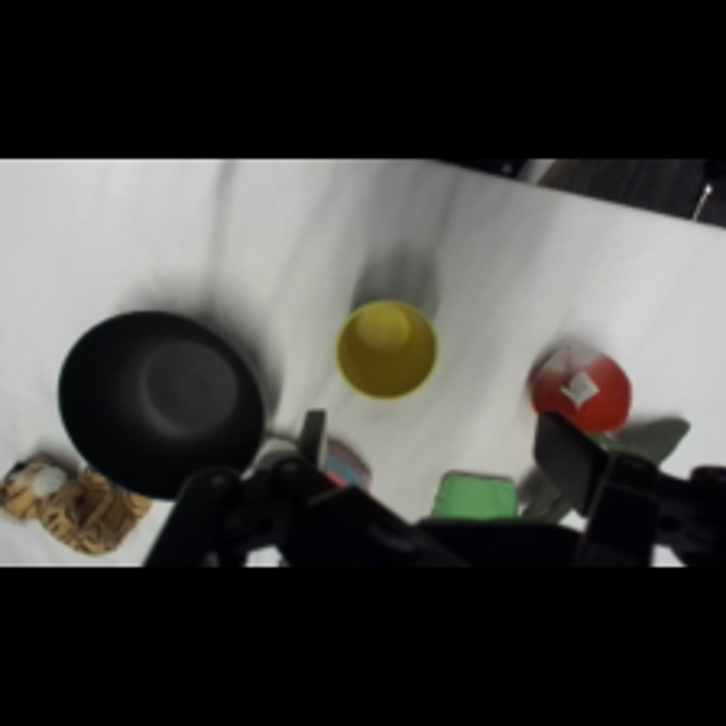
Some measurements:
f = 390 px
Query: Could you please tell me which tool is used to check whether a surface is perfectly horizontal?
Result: A spirit level
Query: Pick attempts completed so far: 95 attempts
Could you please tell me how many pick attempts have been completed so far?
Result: 95 attempts
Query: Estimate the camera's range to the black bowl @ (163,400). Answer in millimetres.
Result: about 393 millimeters
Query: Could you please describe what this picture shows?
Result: Several objects, including a dark bowl, a yellow cup, a red rounded item and a green item, sit on a white cloth with dark robot gripper parts in the foreground.
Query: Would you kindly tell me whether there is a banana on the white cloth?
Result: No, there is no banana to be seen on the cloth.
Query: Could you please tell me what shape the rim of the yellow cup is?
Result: The rim of the yellow cup is round.
